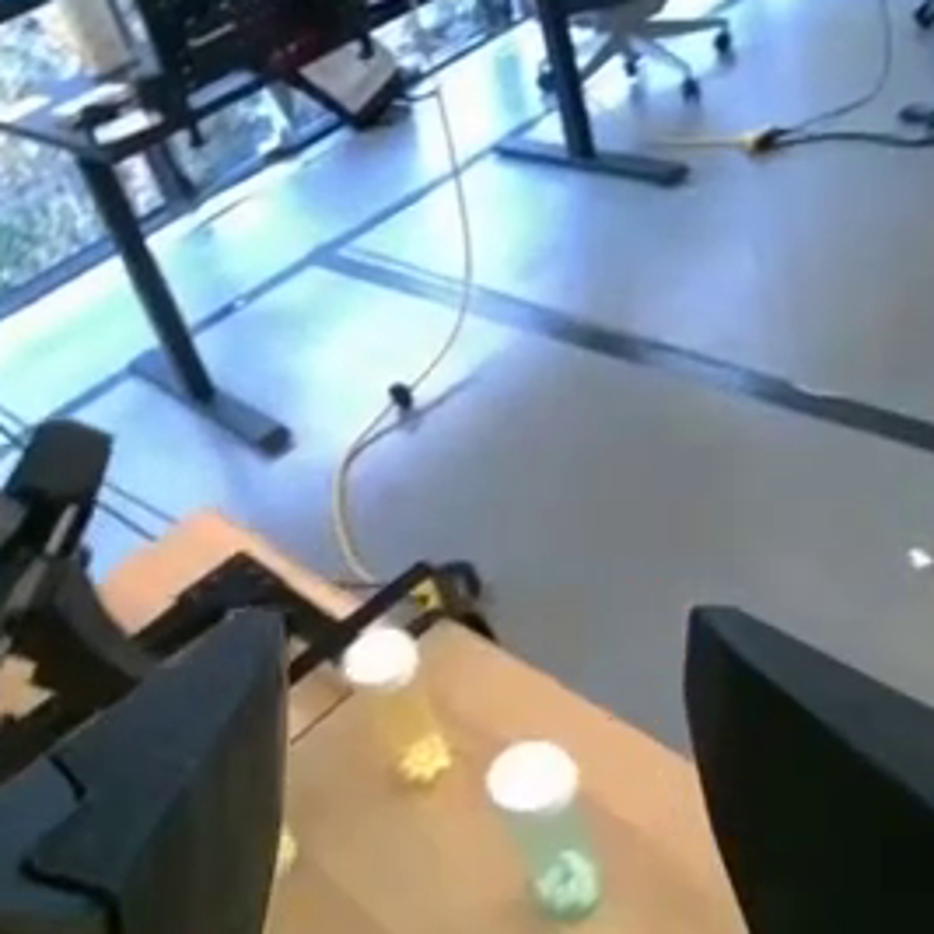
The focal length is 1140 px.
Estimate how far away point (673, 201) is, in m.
3.02
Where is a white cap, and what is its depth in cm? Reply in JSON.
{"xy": [533, 771], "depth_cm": 34.8}
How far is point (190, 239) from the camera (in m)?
3.86
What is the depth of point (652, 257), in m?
2.81
